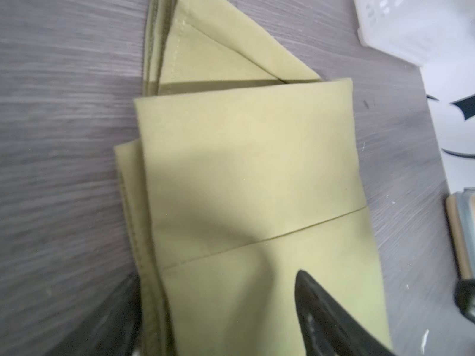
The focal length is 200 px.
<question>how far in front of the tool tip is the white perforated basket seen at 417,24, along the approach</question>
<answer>20.5 centimetres.</answer>
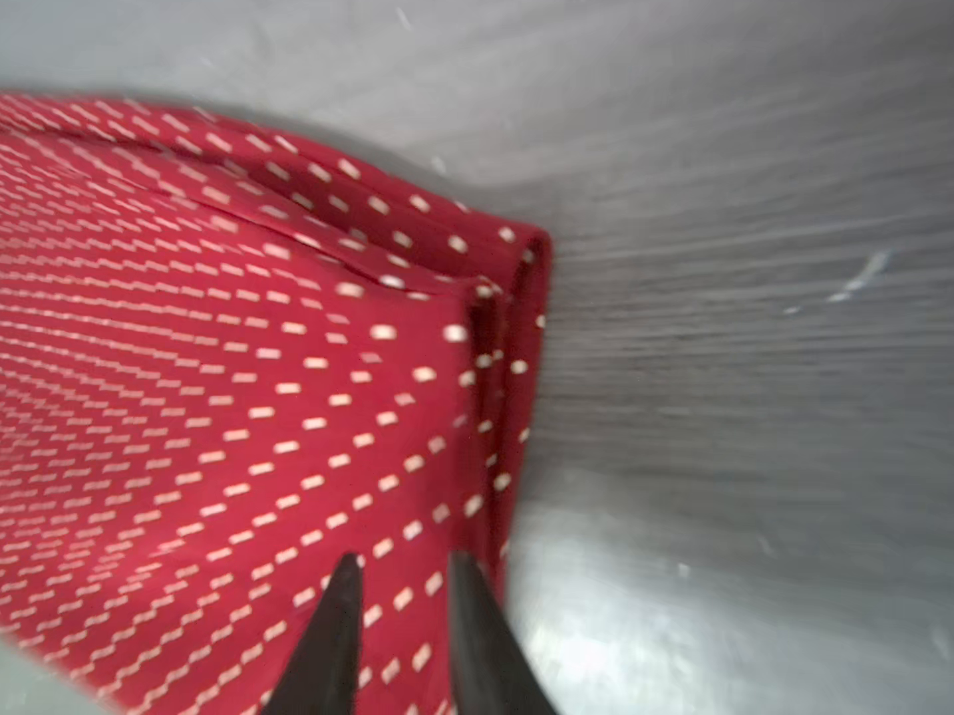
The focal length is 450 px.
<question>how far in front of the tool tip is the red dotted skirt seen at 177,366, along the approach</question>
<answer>8.8 centimetres.</answer>
